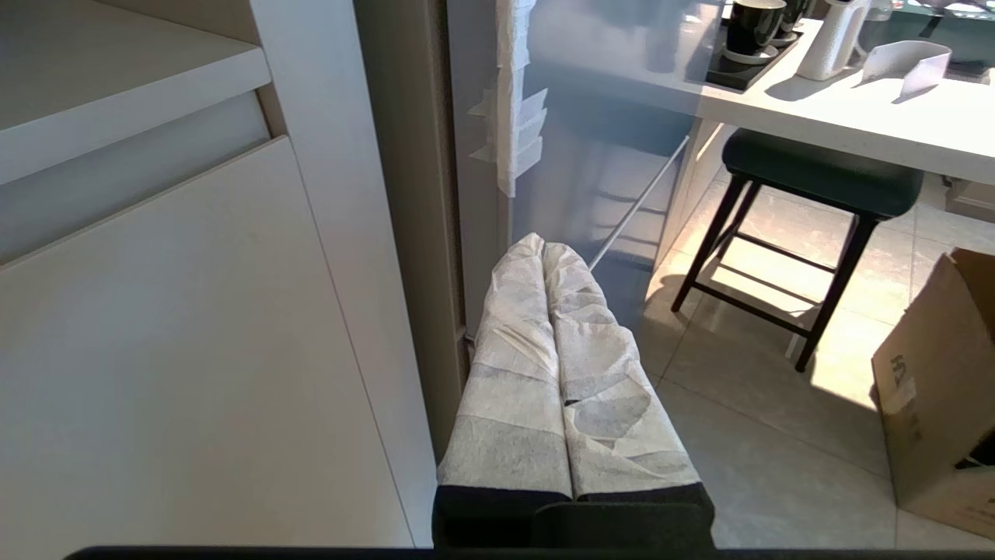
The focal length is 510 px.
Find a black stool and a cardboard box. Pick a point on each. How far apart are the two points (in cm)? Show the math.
Black stool: at (865, 185), depth ≈ 106.3 cm
Cardboard box: at (934, 358), depth ≈ 115.6 cm
Offset in the image plane ≈ 44.2 cm
Depth offset = 115.6 - 106.3 = 9.3 cm
Straight-line distance = √(offset in the image plane² + depth offset²) = √(44.2² + 9.3²) = 45.2 cm
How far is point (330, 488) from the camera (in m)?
0.461
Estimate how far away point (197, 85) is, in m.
0.236
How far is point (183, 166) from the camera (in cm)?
25.5
